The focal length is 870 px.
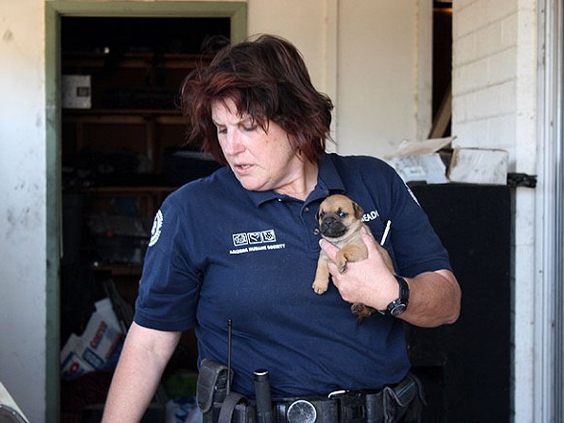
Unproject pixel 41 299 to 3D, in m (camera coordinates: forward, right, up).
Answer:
(4.72, -1.31, -0.48)

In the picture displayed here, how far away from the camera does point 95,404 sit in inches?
212

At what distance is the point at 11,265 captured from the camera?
471 centimetres

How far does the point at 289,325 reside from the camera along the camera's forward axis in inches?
71.1

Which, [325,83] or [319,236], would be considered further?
[325,83]

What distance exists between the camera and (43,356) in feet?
15.6

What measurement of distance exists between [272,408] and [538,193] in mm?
2010

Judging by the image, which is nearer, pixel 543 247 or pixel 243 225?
pixel 243 225

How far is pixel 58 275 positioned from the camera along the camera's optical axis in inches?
186

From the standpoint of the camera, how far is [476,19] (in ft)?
12.6

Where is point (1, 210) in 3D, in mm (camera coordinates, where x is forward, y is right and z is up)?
(4699, -1525, 8)

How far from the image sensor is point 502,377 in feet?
11.4

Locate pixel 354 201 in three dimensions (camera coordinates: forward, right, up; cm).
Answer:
(191, 16, 2)

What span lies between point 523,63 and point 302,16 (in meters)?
1.63

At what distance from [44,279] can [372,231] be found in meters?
3.20

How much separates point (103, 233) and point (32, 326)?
1729mm

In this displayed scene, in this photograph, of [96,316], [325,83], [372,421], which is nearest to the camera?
[372,421]

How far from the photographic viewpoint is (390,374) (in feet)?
6.10

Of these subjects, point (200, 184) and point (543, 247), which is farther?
point (543, 247)

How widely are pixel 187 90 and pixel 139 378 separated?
642 millimetres

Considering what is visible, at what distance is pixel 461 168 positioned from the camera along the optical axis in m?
3.54

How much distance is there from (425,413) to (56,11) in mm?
2841

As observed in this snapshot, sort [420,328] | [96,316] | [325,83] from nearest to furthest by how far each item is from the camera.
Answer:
[420,328], [325,83], [96,316]
